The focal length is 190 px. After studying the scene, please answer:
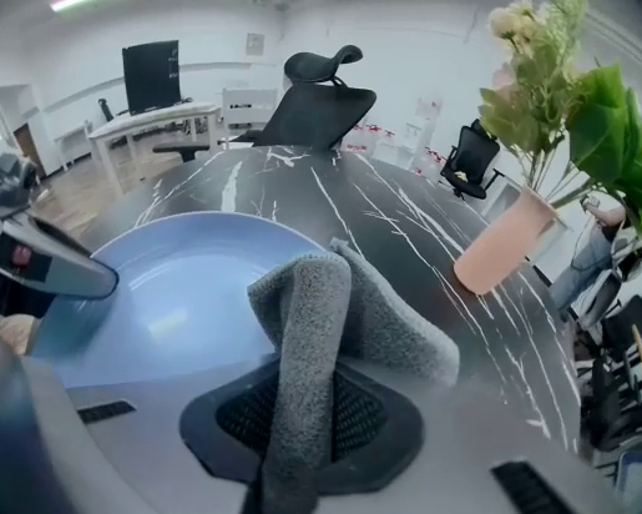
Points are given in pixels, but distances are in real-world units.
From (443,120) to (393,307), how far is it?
9.929 ft

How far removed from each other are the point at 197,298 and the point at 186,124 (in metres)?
4.360

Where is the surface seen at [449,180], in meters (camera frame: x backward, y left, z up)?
(-1.812, -1.443, 0.862)

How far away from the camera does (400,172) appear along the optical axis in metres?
0.448

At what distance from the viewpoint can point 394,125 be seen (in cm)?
236.7

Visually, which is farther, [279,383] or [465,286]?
[465,286]

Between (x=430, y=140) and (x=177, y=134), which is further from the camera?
(x=177, y=134)

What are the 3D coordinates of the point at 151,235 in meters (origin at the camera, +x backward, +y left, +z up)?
(-0.134, 0.153, 0.021)

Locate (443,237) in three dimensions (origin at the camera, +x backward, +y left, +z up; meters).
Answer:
(-0.267, -0.192, 0.031)

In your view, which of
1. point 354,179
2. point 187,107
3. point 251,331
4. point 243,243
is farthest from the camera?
point 187,107

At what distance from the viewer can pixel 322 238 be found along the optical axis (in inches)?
8.31

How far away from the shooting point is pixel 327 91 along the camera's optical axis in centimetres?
57.2

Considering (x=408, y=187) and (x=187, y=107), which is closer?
(x=408, y=187)

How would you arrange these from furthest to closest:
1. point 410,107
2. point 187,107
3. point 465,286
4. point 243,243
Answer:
point 410,107, point 187,107, point 465,286, point 243,243

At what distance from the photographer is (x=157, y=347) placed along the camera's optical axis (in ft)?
0.324

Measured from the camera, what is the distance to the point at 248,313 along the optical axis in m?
0.131

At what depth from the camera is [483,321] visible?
0.171 meters

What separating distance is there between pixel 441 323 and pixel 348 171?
0.328 m

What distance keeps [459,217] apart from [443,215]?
5.4 cm

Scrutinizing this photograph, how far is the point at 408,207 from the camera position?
31.1 cm

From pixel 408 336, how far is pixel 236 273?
0.446ft

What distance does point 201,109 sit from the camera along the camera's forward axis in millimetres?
863

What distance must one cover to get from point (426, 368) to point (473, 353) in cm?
12.3
